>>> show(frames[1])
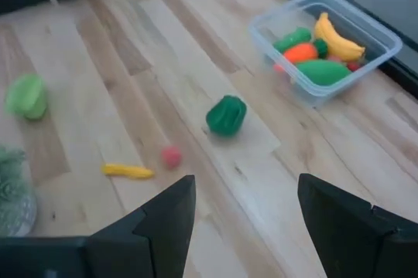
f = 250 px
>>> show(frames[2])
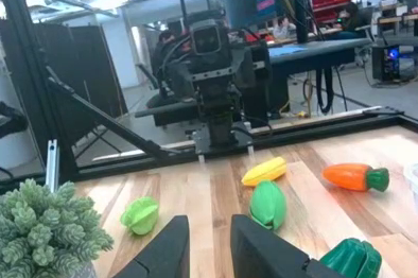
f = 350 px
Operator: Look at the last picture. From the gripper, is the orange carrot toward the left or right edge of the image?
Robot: right
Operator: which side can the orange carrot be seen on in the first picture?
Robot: right
